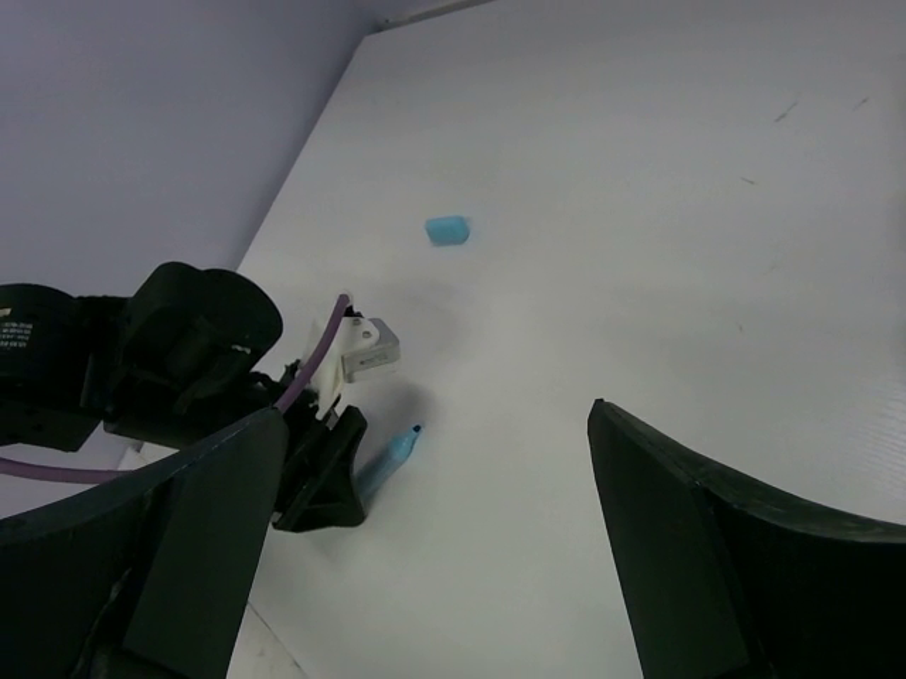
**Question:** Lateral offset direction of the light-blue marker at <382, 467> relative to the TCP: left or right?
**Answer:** left

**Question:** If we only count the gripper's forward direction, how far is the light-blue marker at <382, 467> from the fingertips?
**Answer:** 13.6 centimeters

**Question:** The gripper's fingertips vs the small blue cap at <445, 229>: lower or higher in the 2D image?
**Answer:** lower

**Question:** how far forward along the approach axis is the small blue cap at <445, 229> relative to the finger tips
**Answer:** 33.3 centimeters

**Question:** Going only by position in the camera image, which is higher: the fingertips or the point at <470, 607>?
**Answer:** the fingertips

